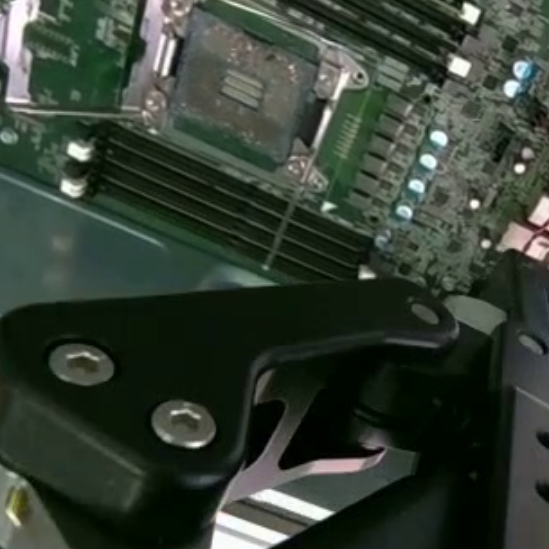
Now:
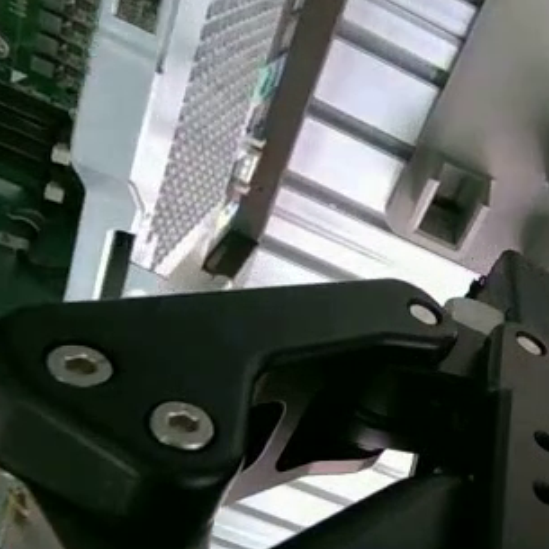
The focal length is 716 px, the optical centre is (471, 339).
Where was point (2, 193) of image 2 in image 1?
hidden
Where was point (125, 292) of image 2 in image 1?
hidden
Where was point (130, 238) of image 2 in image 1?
out of view
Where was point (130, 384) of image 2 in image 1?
on the gripper
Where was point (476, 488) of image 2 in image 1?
on the gripper
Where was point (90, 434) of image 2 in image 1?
on the gripper
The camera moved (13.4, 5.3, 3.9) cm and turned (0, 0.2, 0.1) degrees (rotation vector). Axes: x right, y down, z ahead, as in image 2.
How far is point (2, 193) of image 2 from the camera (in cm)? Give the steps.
Same point in image 1: hidden, so can't triangulate
Depth by eye ~ 34.5 cm
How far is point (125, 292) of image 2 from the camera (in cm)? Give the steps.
Same point in image 1: hidden, so can't triangulate
Depth by eye ~ 22.5 cm
